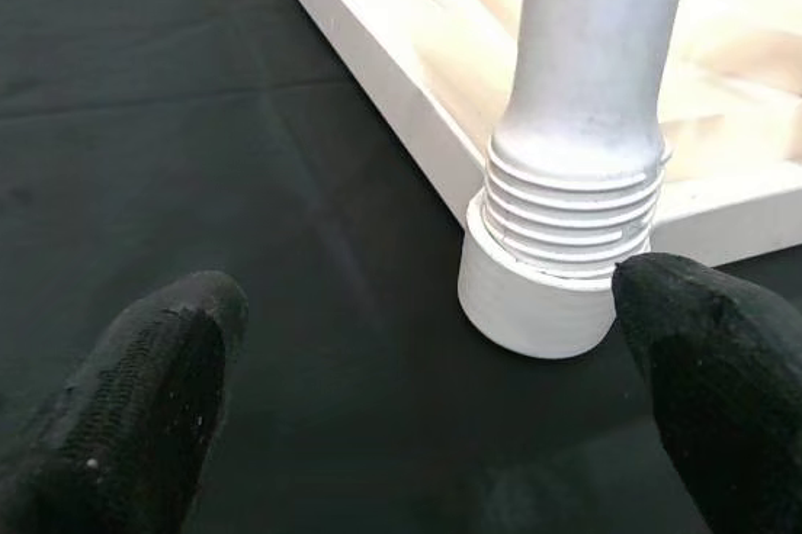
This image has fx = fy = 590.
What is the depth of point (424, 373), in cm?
18.9
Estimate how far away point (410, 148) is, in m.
0.26
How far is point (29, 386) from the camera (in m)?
0.18
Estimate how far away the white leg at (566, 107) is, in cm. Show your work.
Physical size: about 3.7 cm
Edges: (511, 97), (657, 125)
Apparent size = sqrt((657 - 511)^2 + (125 - 97)^2) = 149 px
Depth = focal length * physical size / apparent size = 590 * 3.7 / 149 = 14.7 cm
